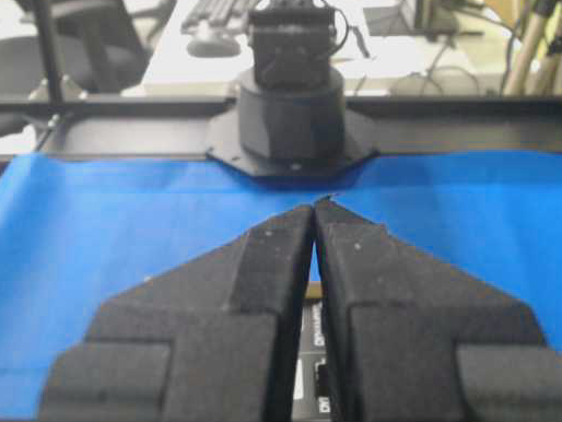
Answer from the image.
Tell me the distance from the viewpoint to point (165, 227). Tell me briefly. Seen from the camera, point (165, 227) lies at a depth of 59.0 cm.
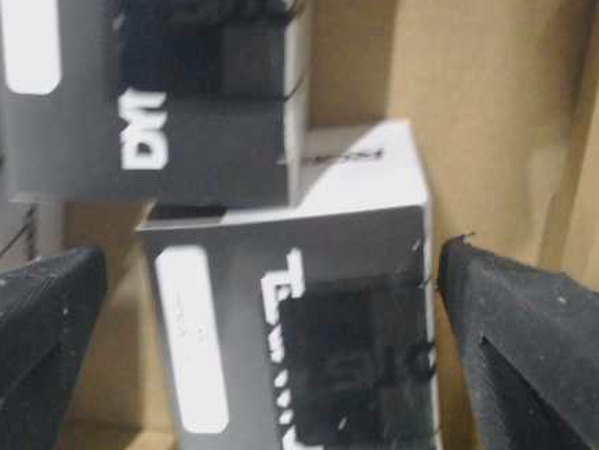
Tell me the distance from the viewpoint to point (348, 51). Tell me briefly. Seen from the camera, point (348, 51) lies at a depth of 18.8 cm.
